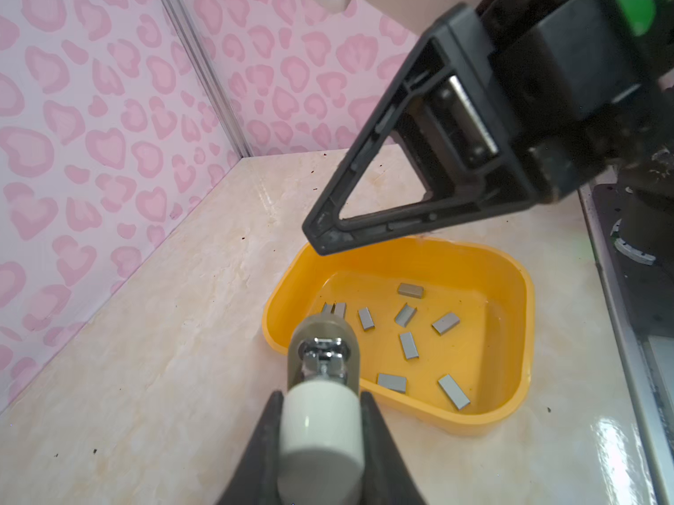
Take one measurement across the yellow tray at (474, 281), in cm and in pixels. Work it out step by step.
Real size ~ 24.9 cm
Edges: (293, 262), (531, 366)
Size in pixels = sqrt((531 - 293)**2 + (366 - 262)**2) = 260 px
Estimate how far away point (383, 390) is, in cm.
23.3
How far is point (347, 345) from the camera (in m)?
0.100
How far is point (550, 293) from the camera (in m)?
0.312
